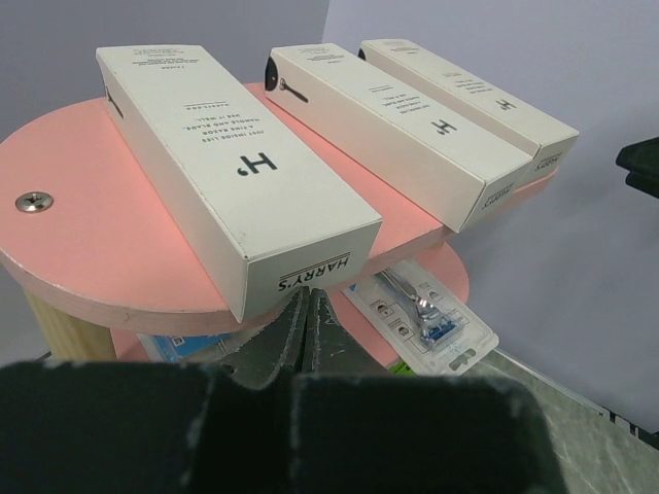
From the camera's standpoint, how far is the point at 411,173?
0.707ft

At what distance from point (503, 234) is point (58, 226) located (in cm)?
55.9

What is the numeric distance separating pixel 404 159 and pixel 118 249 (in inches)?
5.68

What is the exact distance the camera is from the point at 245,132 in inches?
6.69

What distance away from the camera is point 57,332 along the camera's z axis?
0.643ft

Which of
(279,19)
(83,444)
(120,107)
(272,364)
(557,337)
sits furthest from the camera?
(557,337)

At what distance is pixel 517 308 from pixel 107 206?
0.62m

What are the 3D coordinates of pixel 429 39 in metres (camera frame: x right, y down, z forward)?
(0.129, -0.266, 0.507)

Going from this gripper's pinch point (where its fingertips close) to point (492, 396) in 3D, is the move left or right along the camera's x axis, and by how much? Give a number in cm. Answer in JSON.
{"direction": "right", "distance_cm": 1.9}

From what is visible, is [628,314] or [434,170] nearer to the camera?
[434,170]

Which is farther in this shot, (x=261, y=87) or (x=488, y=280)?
(x=488, y=280)

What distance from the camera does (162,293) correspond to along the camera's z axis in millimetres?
144

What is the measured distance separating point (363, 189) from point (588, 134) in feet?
1.30

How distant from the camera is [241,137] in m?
0.17

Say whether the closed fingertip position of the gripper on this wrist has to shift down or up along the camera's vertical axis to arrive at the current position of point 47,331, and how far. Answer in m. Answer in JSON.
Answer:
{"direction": "down", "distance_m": 0.023}

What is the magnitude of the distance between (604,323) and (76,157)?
0.66 m

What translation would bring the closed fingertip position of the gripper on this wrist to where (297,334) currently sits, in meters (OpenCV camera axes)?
(-0.002, 0.003, -0.052)

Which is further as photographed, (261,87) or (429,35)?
(429,35)

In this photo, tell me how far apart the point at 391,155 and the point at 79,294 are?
0.527ft

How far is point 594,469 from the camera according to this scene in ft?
1.71

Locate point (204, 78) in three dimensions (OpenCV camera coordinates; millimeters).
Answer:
(-62, -85, 200)

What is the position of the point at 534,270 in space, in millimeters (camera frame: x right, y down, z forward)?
(303, 30, 586)

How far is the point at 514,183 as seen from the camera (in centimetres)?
22.3

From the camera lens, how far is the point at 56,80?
0.32m

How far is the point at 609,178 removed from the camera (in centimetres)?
48.2

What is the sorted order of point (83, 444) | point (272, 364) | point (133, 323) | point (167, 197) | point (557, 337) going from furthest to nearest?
point (557, 337) > point (167, 197) > point (133, 323) > point (272, 364) > point (83, 444)

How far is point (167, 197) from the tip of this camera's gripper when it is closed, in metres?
0.08
